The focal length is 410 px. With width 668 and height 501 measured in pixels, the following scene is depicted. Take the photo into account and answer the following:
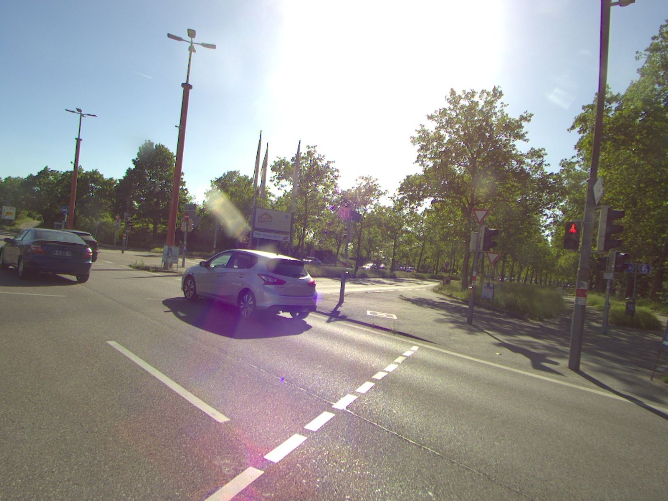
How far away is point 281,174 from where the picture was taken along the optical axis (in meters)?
36.1

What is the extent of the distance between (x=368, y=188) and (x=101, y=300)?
43813 mm

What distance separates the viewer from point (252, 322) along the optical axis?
346 inches

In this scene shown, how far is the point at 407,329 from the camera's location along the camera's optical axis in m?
10.8

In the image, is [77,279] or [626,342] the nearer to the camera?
[77,279]

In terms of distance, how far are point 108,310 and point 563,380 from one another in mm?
8588

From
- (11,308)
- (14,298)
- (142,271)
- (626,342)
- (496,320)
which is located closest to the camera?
(11,308)

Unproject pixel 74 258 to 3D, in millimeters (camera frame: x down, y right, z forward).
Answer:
(202, -6916, 10696)

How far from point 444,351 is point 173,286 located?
977cm

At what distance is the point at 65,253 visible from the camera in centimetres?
1064

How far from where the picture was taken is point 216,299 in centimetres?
1011

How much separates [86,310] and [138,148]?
5433 cm

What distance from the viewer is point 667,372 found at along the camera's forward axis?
9.56 metres

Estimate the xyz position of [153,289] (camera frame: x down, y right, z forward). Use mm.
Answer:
(1161, -5530, 12305)

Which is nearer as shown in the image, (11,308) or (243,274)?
(11,308)

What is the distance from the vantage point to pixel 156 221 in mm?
56312

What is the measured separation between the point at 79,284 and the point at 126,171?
170ft

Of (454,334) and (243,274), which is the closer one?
(243,274)

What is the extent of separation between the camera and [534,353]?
9.53 m

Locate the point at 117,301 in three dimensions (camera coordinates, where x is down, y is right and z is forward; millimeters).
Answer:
(1134, -5003, 9249)

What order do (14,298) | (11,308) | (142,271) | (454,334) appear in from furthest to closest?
(142,271) > (454,334) > (14,298) > (11,308)

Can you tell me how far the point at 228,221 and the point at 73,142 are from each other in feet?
69.1

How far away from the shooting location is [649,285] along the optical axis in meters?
44.8
